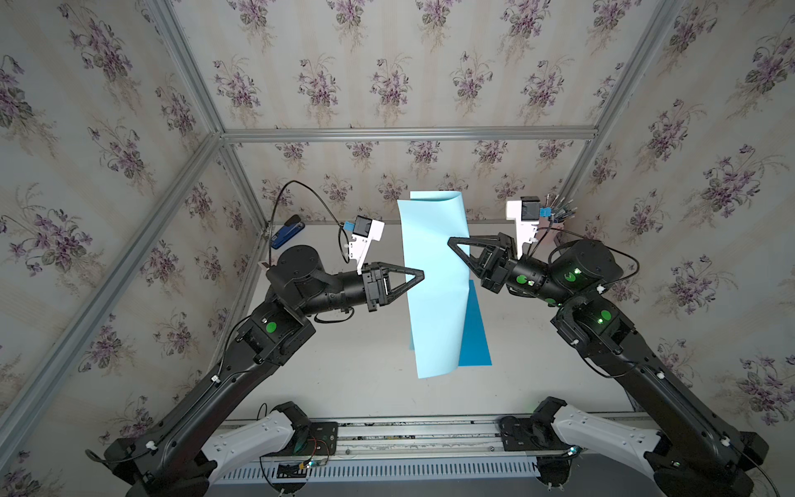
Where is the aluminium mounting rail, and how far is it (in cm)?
(478, 438), 76.1 cm
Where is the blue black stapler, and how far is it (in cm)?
(294, 225), 116.9 cm
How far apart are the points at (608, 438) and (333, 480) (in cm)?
58.1
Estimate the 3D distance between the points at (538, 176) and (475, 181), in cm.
23.0
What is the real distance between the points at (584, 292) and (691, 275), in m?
0.506
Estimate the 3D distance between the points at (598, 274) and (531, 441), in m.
0.564
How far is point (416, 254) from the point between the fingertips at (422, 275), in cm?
3.8
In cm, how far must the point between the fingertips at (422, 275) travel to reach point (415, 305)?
5.1
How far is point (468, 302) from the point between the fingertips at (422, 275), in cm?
9.2
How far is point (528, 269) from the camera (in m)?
0.465
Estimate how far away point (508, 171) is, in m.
1.112
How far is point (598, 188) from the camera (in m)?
1.011
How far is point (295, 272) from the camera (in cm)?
39.9
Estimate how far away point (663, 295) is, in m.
0.777
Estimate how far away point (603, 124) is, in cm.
93.9
